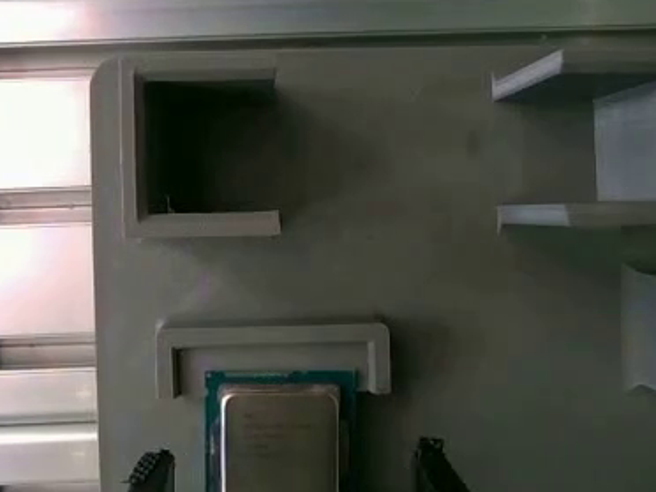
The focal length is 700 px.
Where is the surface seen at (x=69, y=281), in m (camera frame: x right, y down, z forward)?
(-0.071, 0.010, 0.186)

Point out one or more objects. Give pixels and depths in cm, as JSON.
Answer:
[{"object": "cpu", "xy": [279, 447], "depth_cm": 17.5}]

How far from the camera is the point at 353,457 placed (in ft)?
0.59

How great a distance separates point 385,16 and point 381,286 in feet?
0.24

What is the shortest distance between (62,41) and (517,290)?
14.1cm

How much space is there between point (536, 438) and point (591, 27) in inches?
4.52

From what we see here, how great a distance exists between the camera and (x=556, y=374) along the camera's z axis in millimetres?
198

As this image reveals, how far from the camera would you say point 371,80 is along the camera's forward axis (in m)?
0.19

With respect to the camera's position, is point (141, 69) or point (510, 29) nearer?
point (141, 69)

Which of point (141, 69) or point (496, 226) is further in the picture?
point (496, 226)

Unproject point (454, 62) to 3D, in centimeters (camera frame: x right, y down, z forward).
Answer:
(3.4, -4.9, 18.9)

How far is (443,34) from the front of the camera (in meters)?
0.19

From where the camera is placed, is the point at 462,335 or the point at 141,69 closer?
the point at 141,69

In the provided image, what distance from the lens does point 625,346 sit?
0.653ft

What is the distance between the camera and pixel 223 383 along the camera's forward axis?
17.5 cm

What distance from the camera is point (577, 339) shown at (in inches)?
7.79

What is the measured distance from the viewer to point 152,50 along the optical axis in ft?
0.61

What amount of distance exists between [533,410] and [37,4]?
0.573 feet
